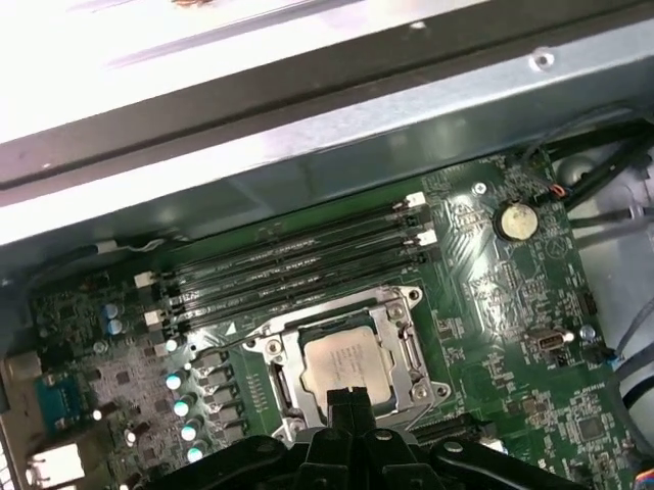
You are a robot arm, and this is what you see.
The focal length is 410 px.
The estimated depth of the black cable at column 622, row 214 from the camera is 0.241 m.
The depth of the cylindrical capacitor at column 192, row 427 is 0.217 m.
